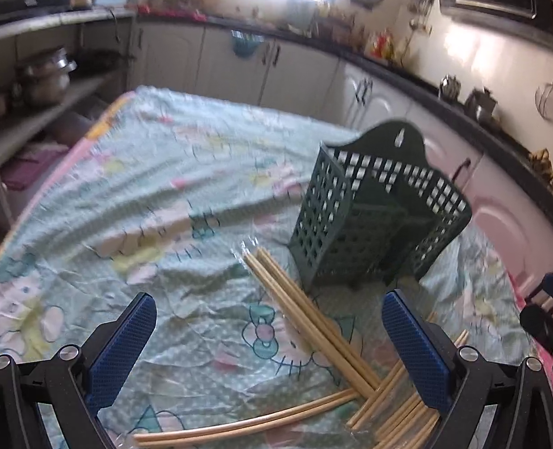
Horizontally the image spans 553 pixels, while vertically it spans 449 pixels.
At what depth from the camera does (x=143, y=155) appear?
0.357 metres

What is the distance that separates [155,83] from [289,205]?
1.544m

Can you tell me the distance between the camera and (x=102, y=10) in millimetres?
750

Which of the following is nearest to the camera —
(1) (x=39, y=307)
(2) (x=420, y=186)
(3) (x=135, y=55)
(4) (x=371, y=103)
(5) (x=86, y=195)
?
(1) (x=39, y=307)

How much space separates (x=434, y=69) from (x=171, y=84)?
166.7 centimetres

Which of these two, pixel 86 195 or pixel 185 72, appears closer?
pixel 86 195

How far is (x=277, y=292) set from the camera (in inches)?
9.89

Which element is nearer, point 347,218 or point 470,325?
point 347,218

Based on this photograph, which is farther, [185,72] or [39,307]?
[185,72]

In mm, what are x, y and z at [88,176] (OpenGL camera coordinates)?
(-241, 62, -293)

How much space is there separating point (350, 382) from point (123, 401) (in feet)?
0.584

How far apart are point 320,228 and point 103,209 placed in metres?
0.229

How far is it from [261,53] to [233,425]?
66.14 inches

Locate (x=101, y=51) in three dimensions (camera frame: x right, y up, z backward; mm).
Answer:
(-980, 989, -1101)

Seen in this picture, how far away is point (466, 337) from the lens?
26.2 centimetres

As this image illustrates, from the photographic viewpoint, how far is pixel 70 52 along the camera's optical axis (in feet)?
3.374

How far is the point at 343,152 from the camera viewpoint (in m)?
0.249

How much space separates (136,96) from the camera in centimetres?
49.3

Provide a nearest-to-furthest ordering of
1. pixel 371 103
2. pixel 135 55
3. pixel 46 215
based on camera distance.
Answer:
pixel 46 215
pixel 371 103
pixel 135 55

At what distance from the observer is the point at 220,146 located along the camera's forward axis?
426 mm

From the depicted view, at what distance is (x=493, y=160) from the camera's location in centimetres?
53.1

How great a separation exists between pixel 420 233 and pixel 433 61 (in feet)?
5.836

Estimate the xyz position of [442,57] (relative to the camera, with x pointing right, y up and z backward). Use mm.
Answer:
(1060, 1039, -1271)
